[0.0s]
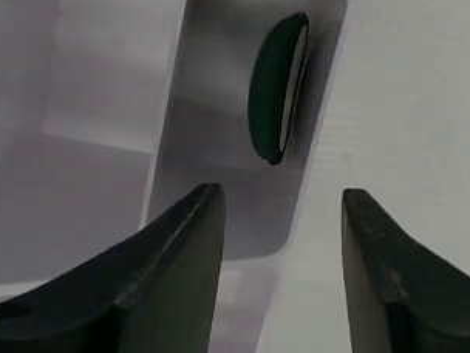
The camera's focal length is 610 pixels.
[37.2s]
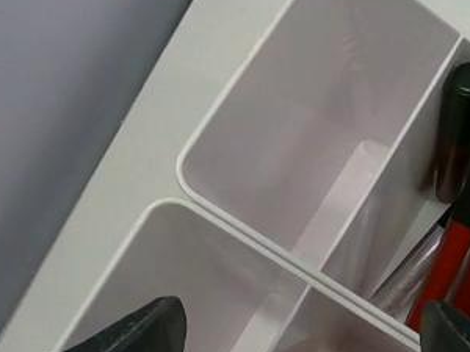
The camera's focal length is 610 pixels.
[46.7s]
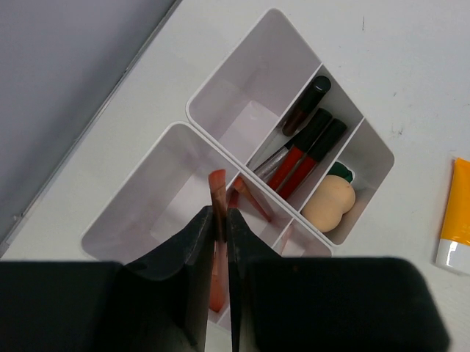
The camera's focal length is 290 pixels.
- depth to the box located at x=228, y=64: 180 mm.
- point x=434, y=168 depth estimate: 306 mm.
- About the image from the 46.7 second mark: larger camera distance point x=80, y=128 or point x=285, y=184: Point x=80, y=128.
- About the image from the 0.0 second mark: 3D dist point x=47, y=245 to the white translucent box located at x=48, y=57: 87 mm.
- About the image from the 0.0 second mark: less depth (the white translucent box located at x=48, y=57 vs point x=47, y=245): Point x=47, y=245.
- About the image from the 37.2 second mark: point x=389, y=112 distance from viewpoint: 274 mm.
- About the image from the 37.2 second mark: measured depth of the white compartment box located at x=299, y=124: 238 mm.
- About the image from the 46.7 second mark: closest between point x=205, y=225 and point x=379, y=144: Point x=205, y=225.
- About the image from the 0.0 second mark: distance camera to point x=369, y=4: 237 mm.
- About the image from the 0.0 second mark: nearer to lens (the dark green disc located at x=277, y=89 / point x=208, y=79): The dark green disc located at x=277, y=89.
